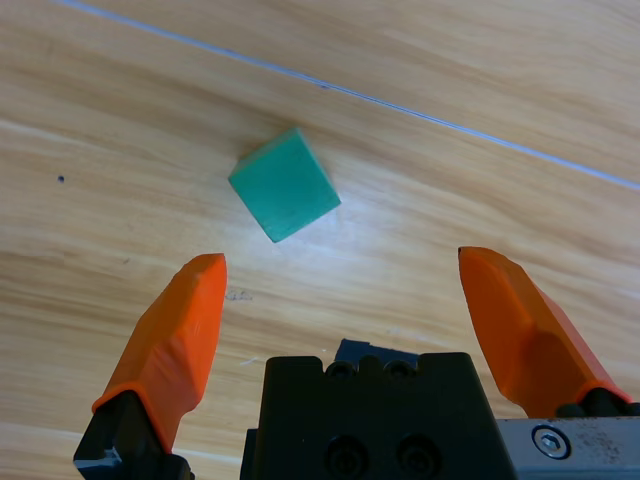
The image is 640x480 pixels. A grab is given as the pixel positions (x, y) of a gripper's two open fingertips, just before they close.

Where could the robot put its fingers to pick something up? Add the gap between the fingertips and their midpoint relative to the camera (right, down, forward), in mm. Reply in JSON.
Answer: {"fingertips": [[238, 206], [335, 144]], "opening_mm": 64, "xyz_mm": [-18, -36, 216]}

